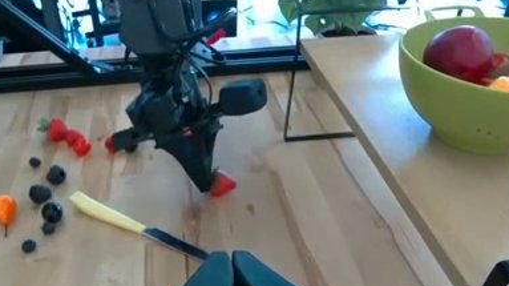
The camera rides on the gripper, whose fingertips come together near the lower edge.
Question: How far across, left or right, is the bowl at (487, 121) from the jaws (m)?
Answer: right by 0.182 m

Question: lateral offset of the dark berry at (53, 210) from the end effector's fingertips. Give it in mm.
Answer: left by 178 mm

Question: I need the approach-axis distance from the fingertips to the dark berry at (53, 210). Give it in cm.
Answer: 37.2 cm

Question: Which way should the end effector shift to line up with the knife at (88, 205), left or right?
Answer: left

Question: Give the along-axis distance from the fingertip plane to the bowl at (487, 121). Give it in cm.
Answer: 19.0 cm

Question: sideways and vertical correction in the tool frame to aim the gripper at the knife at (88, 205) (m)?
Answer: left by 0.141 m, then down by 0.129 m

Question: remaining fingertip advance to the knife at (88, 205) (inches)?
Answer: 15.1 in

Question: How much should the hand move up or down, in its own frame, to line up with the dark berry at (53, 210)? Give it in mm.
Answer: down by 131 mm

